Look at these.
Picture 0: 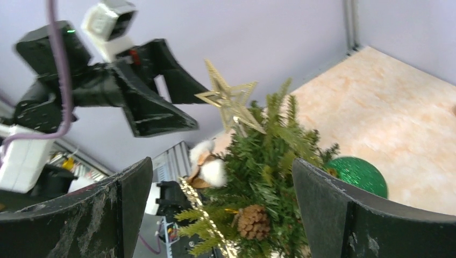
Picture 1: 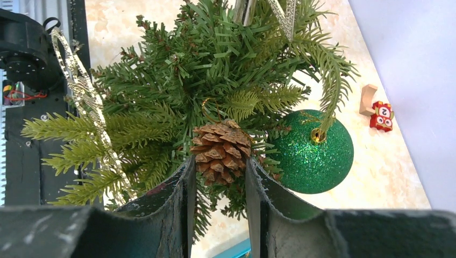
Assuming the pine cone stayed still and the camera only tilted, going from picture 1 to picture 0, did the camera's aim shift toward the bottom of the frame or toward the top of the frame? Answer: Toward the top of the frame
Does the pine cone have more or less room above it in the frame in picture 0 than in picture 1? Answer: More
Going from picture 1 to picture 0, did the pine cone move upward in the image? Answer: No
